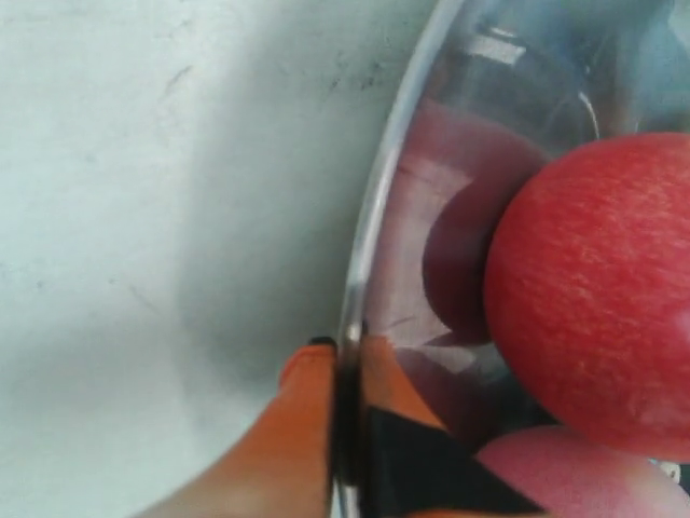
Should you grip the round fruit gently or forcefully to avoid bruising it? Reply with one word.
Gently
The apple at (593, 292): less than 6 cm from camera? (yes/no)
no
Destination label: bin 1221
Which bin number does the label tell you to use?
The label says to use bin 1221.
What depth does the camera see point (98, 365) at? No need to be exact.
12 cm
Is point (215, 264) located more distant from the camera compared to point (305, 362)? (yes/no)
yes
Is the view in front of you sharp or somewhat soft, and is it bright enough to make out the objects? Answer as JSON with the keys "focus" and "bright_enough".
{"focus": "somewhat soft", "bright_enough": true}
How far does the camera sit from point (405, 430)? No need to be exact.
8 cm
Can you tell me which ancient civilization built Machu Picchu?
Machu Picchu was built by the Inca civilization.
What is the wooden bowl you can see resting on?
The bowl is shiny metal, on a pale surface.
